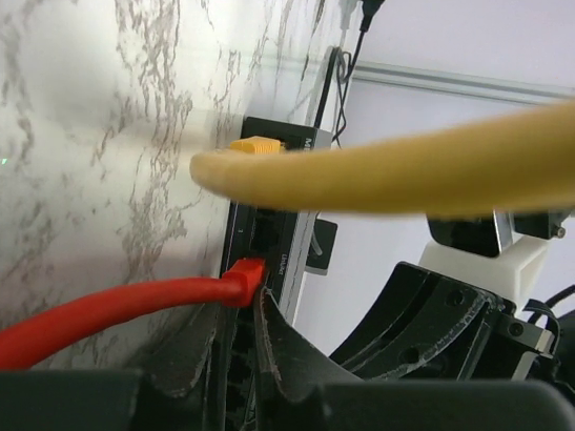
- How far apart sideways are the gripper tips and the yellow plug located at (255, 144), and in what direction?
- 0.005 m right or so.
